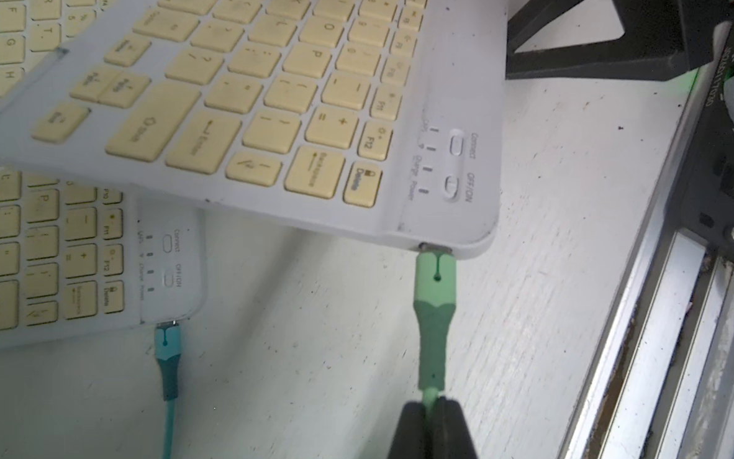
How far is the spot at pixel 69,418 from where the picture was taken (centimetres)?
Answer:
About 23 centimetres.
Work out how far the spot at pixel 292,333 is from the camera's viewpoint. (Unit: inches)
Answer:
Approximately 9 inches.
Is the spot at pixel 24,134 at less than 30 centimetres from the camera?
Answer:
yes
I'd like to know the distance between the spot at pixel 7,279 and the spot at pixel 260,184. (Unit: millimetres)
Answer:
Close to 186 millimetres.
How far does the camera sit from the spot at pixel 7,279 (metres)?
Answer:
0.23 metres, roughly.
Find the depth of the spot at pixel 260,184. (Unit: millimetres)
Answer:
The spot at pixel 260,184 sits about 115 millimetres away.
